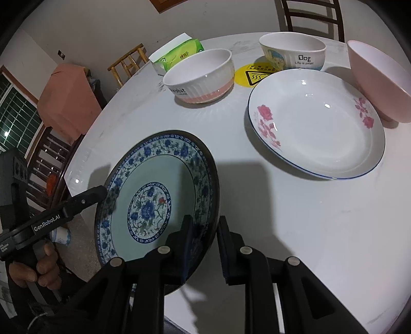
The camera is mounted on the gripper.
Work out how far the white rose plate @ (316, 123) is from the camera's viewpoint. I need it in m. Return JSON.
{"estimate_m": 0.143}
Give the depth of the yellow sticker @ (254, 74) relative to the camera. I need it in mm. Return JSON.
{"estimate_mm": 228}
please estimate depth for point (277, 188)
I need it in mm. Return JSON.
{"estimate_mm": 140}
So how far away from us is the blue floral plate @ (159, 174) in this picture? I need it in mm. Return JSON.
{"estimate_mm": 189}
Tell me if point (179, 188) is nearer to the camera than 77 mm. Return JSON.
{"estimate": false}
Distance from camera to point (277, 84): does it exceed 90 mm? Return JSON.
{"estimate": true}
